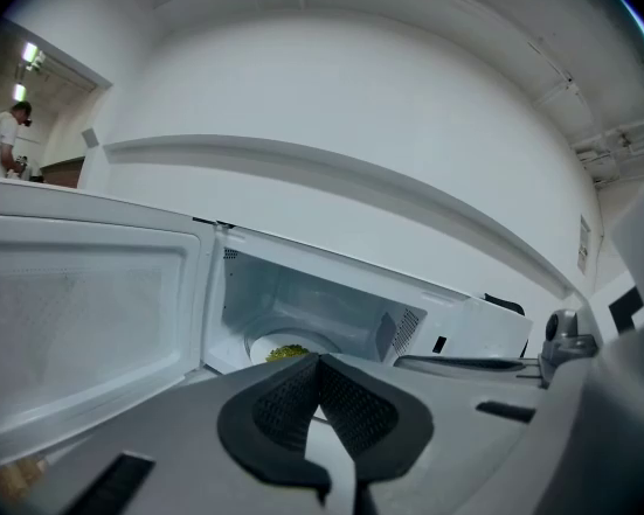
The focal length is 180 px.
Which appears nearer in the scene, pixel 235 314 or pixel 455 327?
pixel 455 327

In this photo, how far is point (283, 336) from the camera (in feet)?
1.11

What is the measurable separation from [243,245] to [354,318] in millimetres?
353

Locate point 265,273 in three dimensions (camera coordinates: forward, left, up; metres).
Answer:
(0.431, 0.141, -0.040)

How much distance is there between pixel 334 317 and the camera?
1.537 feet

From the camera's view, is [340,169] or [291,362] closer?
[291,362]

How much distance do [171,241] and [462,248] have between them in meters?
0.33

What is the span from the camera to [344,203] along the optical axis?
0.645ft

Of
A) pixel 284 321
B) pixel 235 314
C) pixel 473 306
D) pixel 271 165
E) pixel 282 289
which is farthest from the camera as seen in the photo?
pixel 282 289

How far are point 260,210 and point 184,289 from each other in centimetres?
14.0

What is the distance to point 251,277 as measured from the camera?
37.1 cm

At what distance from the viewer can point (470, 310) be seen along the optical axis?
16.1 cm

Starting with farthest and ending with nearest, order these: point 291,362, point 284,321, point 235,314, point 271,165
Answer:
1. point 284,321
2. point 235,314
3. point 271,165
4. point 291,362

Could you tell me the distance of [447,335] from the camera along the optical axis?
0.18 meters

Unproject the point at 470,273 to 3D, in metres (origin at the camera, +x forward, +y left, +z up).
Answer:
(0.172, -0.174, -0.016)

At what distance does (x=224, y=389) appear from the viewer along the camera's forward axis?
0.06m

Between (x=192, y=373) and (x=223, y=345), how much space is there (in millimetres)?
74

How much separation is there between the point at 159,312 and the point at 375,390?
24.1 centimetres

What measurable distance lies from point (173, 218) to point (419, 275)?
0.27 meters

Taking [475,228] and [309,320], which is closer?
[475,228]

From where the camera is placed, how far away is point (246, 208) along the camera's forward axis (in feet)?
0.72

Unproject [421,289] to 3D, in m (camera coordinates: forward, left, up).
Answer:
(0.185, -0.114, -0.035)

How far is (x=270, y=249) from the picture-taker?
21.6 centimetres
